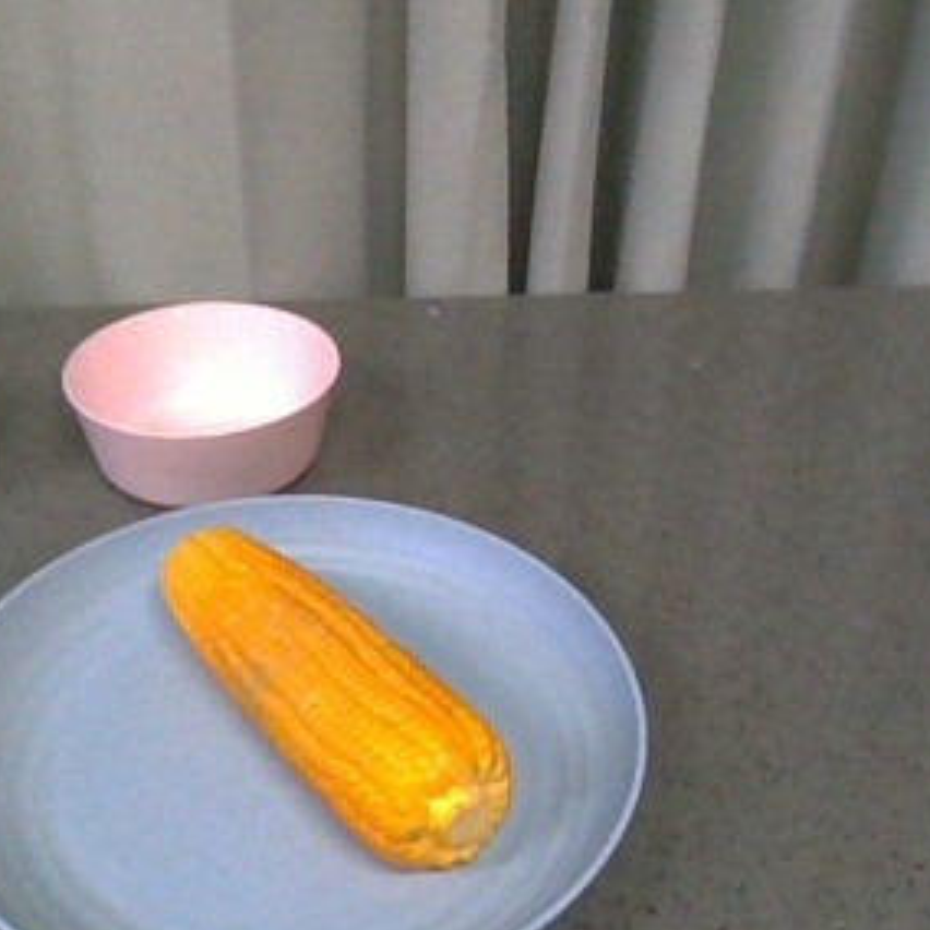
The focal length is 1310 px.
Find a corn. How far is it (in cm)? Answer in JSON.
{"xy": [365, 722], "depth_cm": 37.8}
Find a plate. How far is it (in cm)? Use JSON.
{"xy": [132, 836], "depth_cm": 39.6}
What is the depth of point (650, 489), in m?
0.567
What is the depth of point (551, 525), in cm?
54.2
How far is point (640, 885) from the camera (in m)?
0.383
